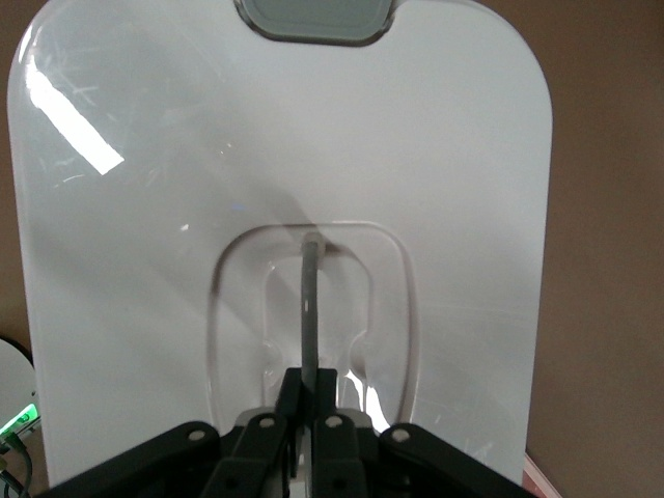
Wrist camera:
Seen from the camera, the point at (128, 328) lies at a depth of 0.17m.
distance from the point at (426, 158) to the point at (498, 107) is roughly 0.04m
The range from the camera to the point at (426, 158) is 0.18m.
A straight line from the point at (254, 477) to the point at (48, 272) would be 0.13m long.
